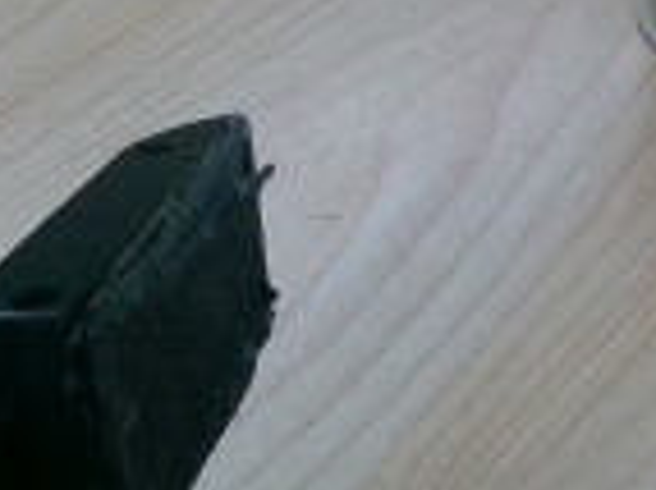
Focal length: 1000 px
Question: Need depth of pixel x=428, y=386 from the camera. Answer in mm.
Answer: 215 mm

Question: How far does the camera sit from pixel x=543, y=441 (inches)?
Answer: 8 in

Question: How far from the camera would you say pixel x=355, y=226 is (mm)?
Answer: 234 mm

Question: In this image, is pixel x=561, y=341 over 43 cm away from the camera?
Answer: no

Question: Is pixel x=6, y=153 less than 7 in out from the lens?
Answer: no

